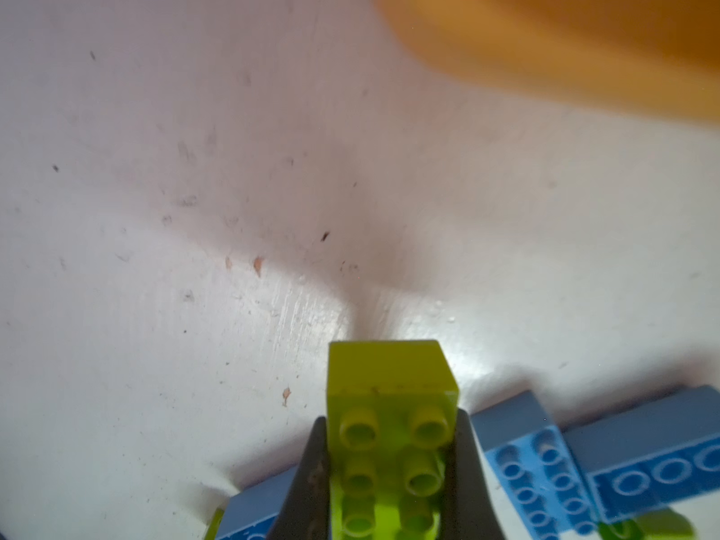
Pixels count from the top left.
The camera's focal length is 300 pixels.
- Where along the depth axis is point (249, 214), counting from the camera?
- 117 mm
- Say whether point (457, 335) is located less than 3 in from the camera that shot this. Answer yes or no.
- no
